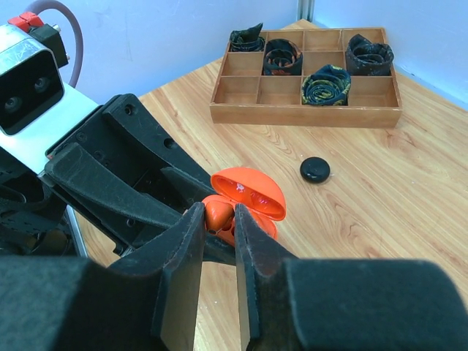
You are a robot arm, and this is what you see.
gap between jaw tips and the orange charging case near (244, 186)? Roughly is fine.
Distance is 22 mm.

